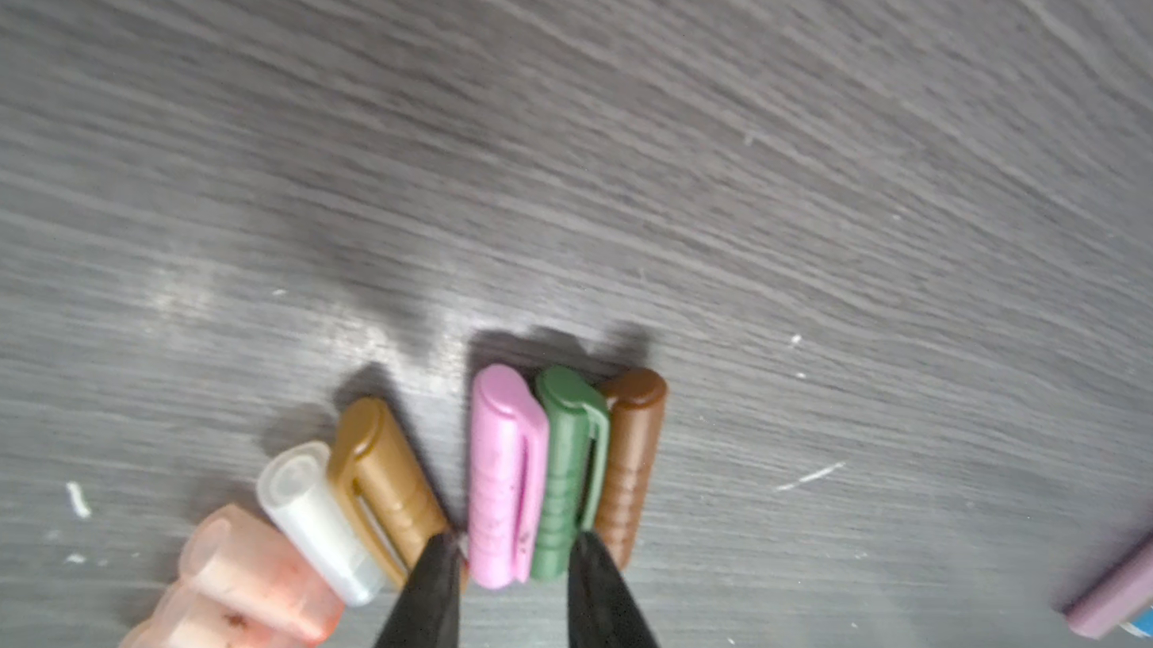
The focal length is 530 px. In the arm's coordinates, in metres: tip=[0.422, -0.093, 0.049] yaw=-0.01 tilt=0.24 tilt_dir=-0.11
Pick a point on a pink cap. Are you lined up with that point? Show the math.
Pink cap: at (501, 477)
Spot straight below the gripper: (481, 470)
Gap right in the image ≈ 0.004 m
Gap up in the image ≈ -0.003 m
Image right, in the arm's axes = (cos(yaw), sin(yaw)) = (cos(-0.01), sin(-0.01)) = (1.000, -0.010)
Image up, in the arm's axes = (-sin(yaw), cos(yaw)) = (0.010, 1.000)
Move = gap right × image right + gap up × image up = 0.004 × (1.000, -0.010) + (-0.003) × (0.010, 1.000) = (0.004, -0.003) m
New position = tip + move = (0.422, -0.093) + (0.004, -0.003) = (0.426, -0.096) m
Distance to move = √(0.004² + (-0.003)²) = 0.005 m
Lined up (within 0.02 m)? 0.005 < 0.02, so yes
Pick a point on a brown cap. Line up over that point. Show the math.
Brown cap: at (632, 461)
Spot straight below the gripper: (481, 470)
Gap right in the image ≈ 0.035 m
Gap up in the image ≈ -0.006 m
Image right, in the arm's axes = (cos(yaw), sin(yaw)) = (cos(-0.01), sin(-0.01)) = (1.000, -0.010)
Image up, in the arm's axes = (-sin(yaw), cos(yaw)) = (0.010, 1.000)
Move = gap right × image right + gap up × image up = 0.035 × (1.000, -0.010) + (-0.006) × (0.010, 1.000) = (0.035, -0.006) m
New position = tip + move = (0.422, -0.093) + (0.035, -0.006) = (0.457, -0.099) m
Distance to move = √(0.035² + (-0.006)²) = 0.036 m
Lined up before the move (within 0.02 m)? 0.036 ≥ 0.02, so no
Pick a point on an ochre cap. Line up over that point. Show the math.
Ochre cap: at (381, 477)
Spot straight below the gripper: (481, 470)
Gap right in the image ≈ -0.020 m
Gap up in the image ≈ 0.003 m
Image right, in the arm's axes = (cos(yaw), sin(yaw)) = (cos(-0.01), sin(-0.01)) = (1.000, -0.010)
Image up, in the arm's axes = (-sin(yaw), cos(yaw)) = (0.010, 1.000)
Move = gap right × image right + gap up × image up = -0.020 × (1.000, -0.010) + 0.003 × (0.010, 1.000) = (-0.020, 0.003) m
New position = tip + move = (0.422, -0.093) + (-0.020, 0.003) = (0.402, -0.090) m
Distance to move = √((-0.020)² + 0.003²) = 0.02022 m
Lined up before the move (within 0.02 m)? 0.02022 ≥ 0.02, so no
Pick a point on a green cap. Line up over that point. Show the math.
Green cap: at (565, 468)
Spot straight below the gripper: (481, 470)
Gap right in the image ≈ 0.019 m
Gap up in the image ≈ -0.004 m
Image right, in the arm's axes = (cos(yaw), sin(yaw)) = (cos(-0.01), sin(-0.01)) = (1.000, -0.010)
Image up, in the arm's axes = (-sin(yaw), cos(yaw)) = (0.010, 1.000)
Move = gap right × image right + gap up × image up = 0.019 × (1.000, -0.010) + (-0.004) × (0.010, 1.000) = (0.019, -0.004) m
New position = tip + move = (0.422, -0.093) + (0.019, -0.004) = (0.441, -0.097) m
Distance to move = √(0.019² + (-0.004)²) = 0.019 m
Lined up before the move (within 0.02 m)? 0.019 < 0.02, so yes
